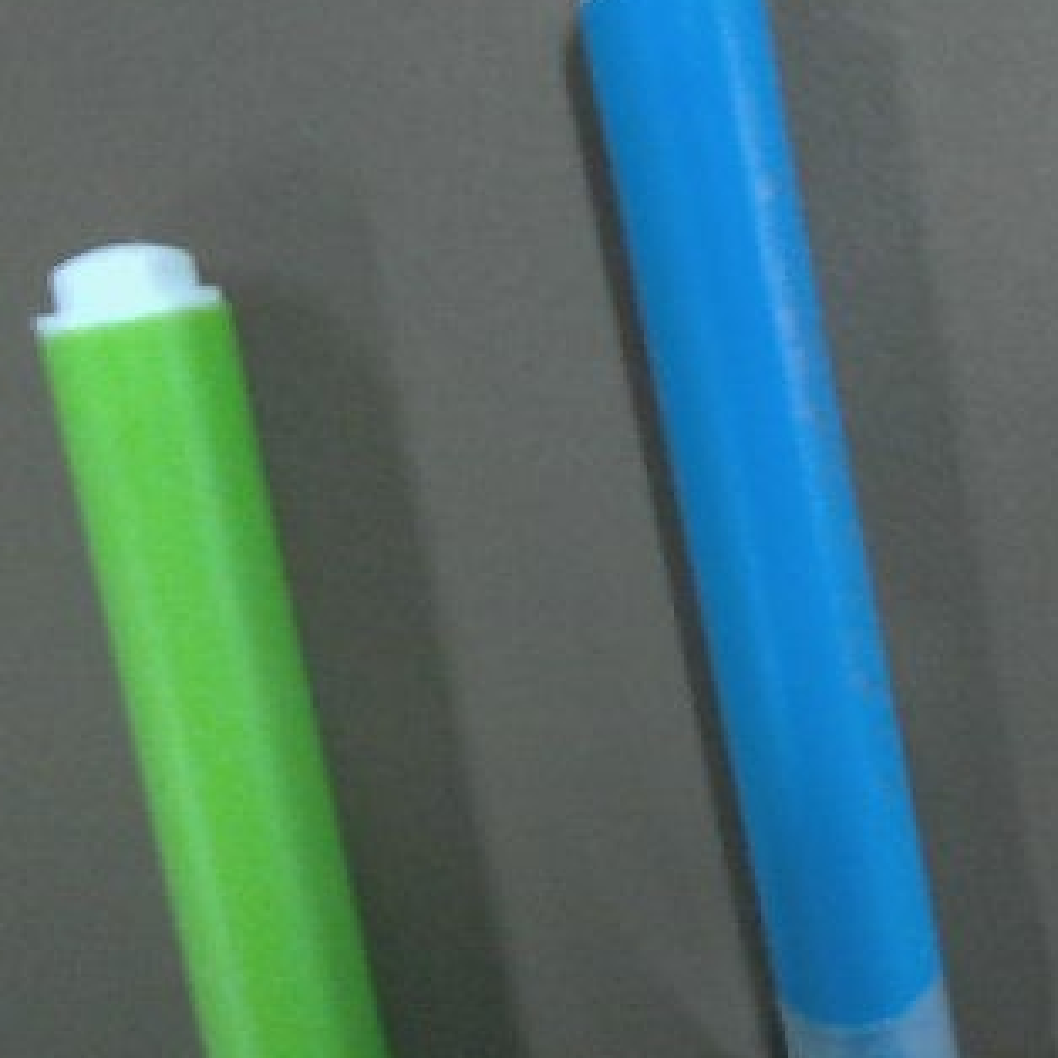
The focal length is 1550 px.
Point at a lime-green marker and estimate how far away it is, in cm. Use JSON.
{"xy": [234, 732], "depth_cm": 13.2}
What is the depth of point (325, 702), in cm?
14.6
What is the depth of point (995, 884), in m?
0.150
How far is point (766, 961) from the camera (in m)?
0.150
